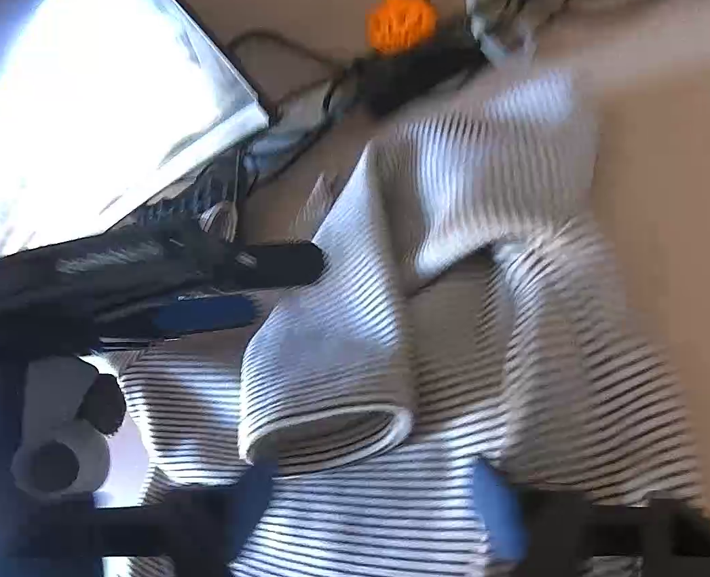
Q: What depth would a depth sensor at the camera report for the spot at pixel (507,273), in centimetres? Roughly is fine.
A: about 19 cm
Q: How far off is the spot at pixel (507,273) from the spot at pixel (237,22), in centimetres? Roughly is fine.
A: about 43 cm
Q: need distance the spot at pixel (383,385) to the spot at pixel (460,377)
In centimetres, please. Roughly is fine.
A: about 3 cm
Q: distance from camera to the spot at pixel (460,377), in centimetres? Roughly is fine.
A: about 19 cm
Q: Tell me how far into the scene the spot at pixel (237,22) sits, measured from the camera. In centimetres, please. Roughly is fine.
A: about 47 cm
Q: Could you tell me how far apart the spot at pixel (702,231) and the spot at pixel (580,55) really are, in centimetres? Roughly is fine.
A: about 19 cm
